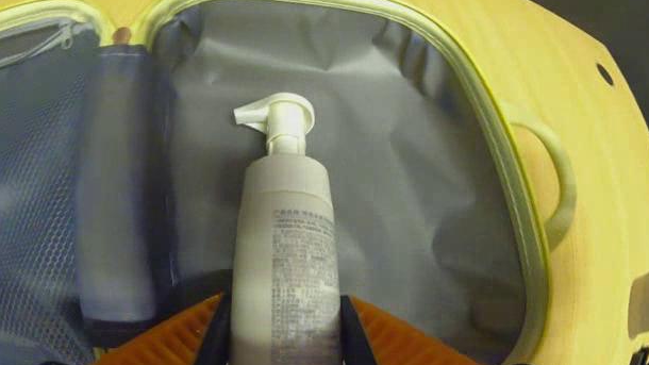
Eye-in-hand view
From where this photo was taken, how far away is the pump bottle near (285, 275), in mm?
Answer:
~129 mm
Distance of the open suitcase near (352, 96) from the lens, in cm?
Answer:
~24.7 cm
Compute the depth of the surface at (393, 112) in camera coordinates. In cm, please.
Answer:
~24.7 cm
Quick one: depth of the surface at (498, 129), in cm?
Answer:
~19.6 cm
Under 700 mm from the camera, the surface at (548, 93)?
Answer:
Yes
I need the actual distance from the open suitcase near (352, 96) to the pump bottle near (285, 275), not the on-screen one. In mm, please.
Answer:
~168 mm
